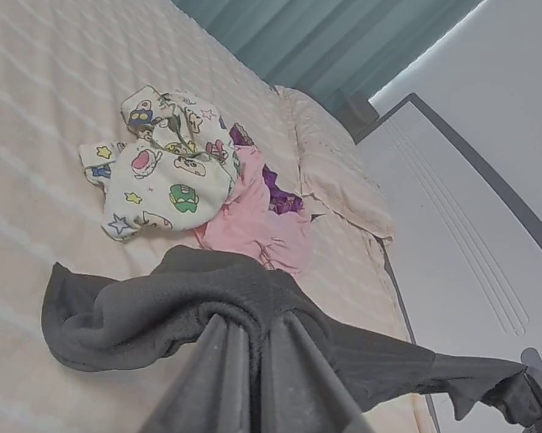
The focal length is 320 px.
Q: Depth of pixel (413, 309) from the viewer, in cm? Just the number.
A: 85
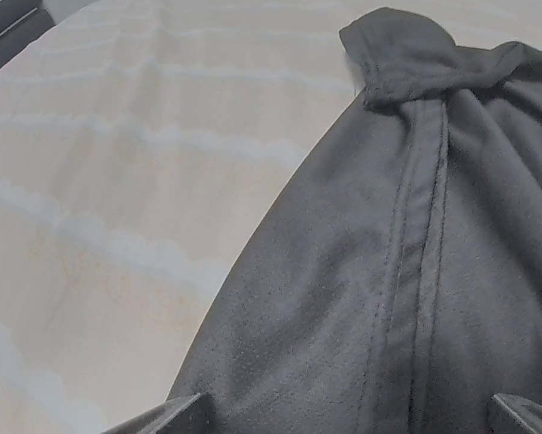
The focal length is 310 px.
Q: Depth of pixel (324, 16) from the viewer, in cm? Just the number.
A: 27
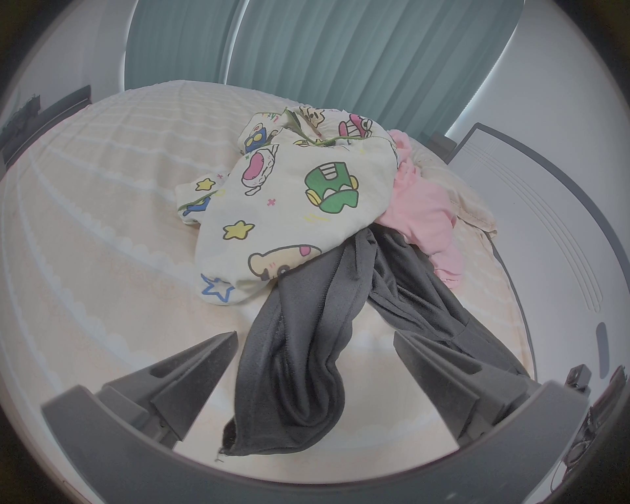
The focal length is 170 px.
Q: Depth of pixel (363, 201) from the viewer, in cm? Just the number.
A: 15
